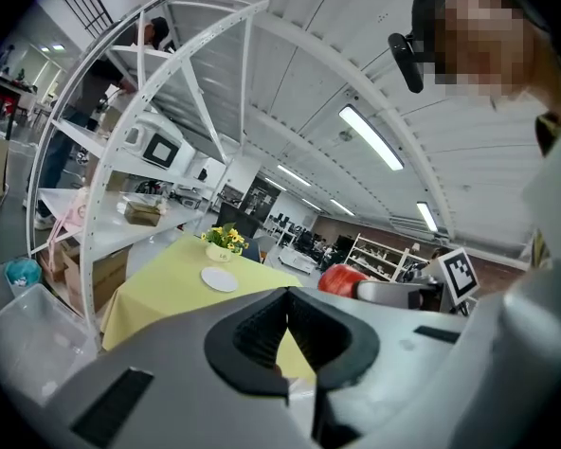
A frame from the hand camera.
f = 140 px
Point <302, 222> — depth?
Its depth is about 18.5 feet.
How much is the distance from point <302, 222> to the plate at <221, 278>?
It's about 17.2 feet.
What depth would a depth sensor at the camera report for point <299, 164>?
It's roughly 13.9 feet from the lens.
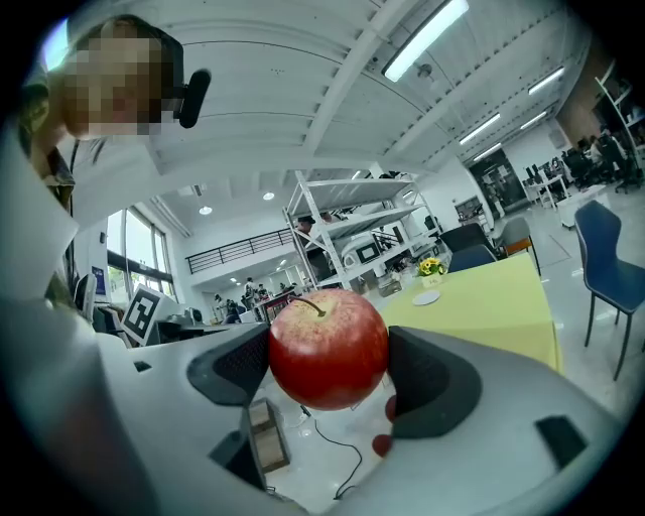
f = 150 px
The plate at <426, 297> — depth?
Its depth is about 2.4 feet.
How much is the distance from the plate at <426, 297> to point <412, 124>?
It's about 10.5 feet.
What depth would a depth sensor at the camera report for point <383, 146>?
It's roughly 8.8 feet from the lens.
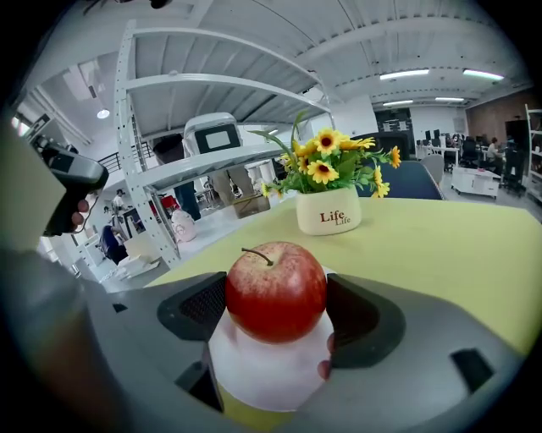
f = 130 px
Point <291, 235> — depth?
Its depth is about 0.8 feet.
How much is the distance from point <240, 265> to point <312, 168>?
It's about 0.4 feet.
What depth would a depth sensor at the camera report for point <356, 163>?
It's roughly 0.5 feet from the lens.
